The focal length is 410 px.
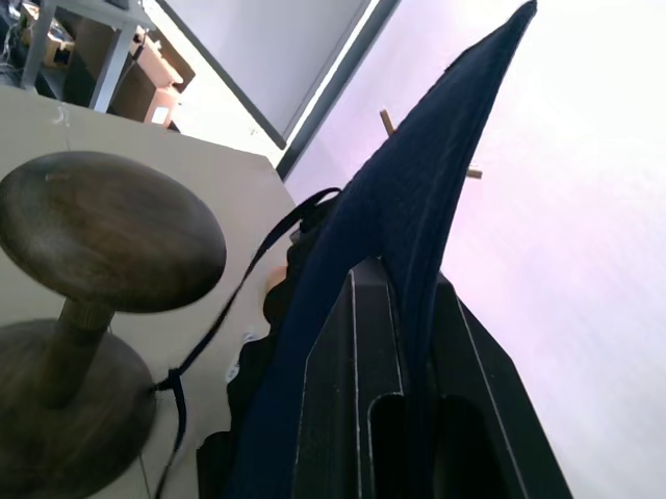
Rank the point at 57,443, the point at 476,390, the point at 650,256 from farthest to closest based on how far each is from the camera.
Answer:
1. the point at 650,256
2. the point at 57,443
3. the point at 476,390

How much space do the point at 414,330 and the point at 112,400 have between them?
288 millimetres

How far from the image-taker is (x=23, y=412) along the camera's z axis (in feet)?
0.82

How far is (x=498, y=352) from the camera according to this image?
65mm

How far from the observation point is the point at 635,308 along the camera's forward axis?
0.56 metres

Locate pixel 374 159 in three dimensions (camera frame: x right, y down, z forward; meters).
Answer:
(0.014, -0.026, 0.121)

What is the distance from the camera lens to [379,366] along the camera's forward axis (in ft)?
0.20

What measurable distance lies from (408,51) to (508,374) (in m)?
0.90

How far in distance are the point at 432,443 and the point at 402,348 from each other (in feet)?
0.05

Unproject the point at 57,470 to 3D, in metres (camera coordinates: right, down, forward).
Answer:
(-0.161, 0.133, 0.242)

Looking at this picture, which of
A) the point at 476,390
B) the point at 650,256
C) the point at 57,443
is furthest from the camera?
the point at 650,256

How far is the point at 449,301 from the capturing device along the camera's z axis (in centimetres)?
7.2

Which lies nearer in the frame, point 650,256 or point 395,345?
point 395,345

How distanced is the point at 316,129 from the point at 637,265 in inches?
27.15

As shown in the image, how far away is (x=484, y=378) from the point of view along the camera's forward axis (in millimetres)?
61

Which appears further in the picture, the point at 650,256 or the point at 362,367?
the point at 650,256

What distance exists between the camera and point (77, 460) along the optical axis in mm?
251

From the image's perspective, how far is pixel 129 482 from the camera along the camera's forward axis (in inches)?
10.33

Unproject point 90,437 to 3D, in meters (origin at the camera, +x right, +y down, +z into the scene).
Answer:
(-0.153, 0.122, 0.262)

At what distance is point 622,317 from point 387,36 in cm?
69.0

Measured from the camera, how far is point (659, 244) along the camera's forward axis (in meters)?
0.55

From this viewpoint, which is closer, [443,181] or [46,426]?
[443,181]
